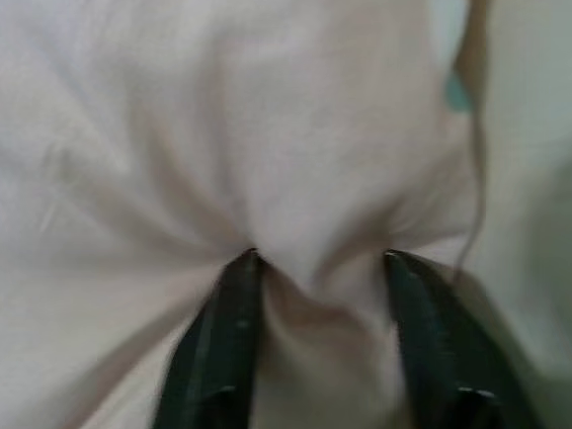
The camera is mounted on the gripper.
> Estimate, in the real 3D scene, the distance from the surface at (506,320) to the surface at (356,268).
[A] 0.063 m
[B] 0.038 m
B
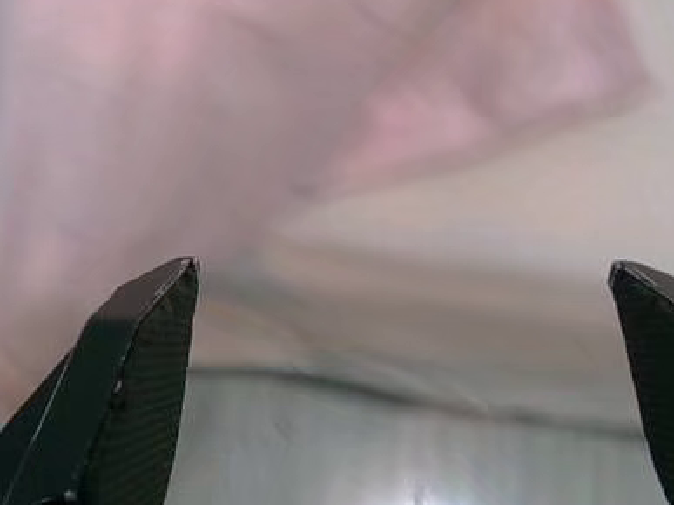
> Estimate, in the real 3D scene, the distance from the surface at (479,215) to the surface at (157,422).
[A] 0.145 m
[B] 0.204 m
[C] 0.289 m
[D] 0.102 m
C
